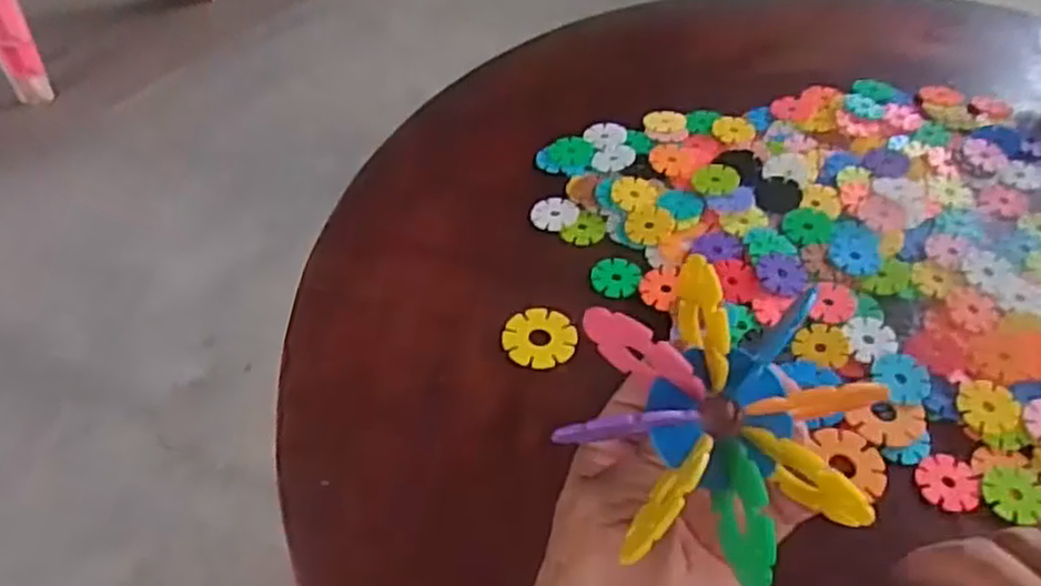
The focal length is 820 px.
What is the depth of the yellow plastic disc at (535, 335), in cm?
49.3
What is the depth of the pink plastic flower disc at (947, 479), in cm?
43.0
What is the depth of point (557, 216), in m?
0.563
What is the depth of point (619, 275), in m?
0.522
